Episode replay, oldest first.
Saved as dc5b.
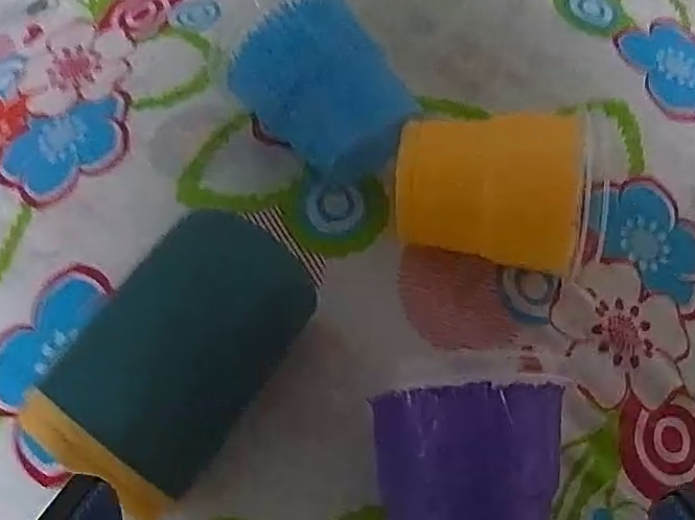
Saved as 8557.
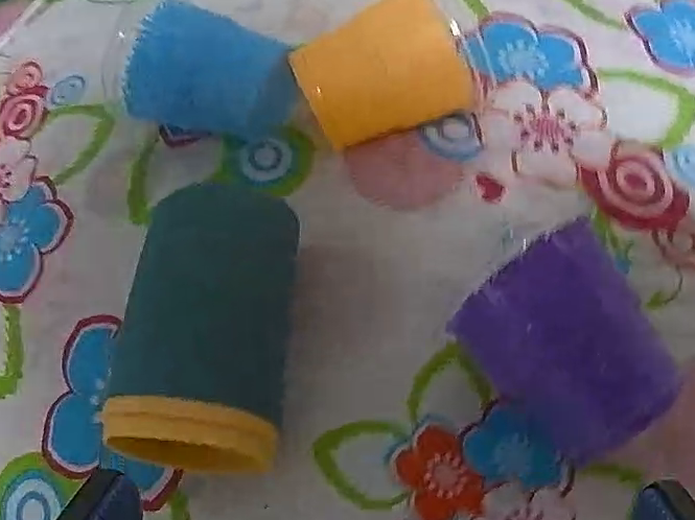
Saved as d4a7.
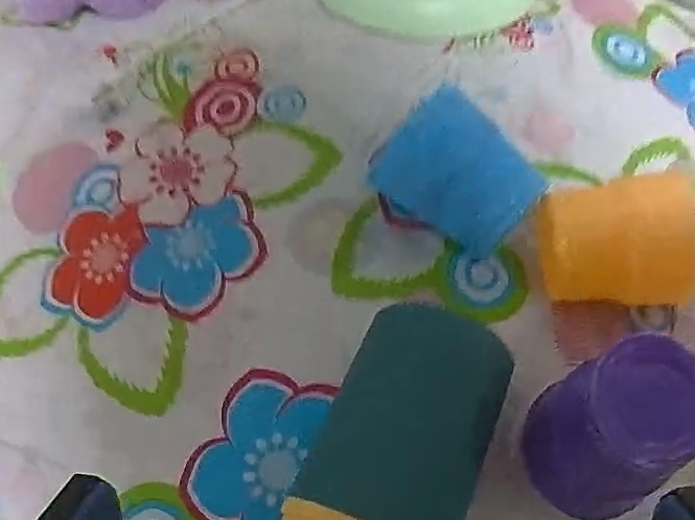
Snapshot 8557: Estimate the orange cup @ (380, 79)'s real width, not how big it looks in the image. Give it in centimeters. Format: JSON {"answer_cm": 7.4}
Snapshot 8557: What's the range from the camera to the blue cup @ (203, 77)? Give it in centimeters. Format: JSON {"answer_cm": 28.7}
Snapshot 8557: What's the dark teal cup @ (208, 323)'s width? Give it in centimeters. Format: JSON {"answer_cm": 6.5}
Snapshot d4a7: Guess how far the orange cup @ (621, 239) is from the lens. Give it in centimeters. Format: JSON {"answer_cm": 28.2}
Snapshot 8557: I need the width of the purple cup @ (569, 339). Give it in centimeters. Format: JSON {"answer_cm": 6.0}
